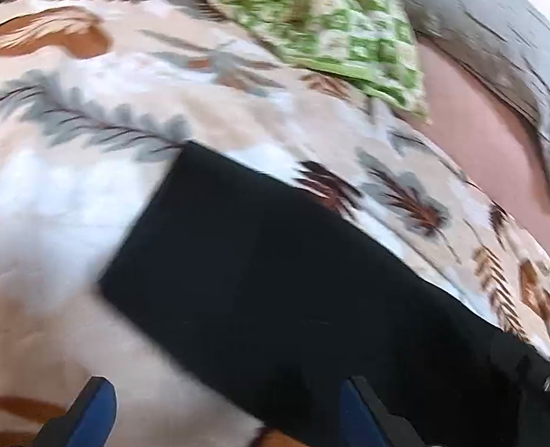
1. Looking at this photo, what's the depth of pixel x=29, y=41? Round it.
0.23 m
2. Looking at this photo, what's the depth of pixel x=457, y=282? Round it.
0.33 m
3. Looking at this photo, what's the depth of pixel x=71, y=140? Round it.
0.18 m
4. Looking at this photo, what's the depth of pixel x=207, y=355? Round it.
0.15 m
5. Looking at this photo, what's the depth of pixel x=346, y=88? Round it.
0.48 m
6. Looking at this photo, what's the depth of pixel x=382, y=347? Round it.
0.20 m
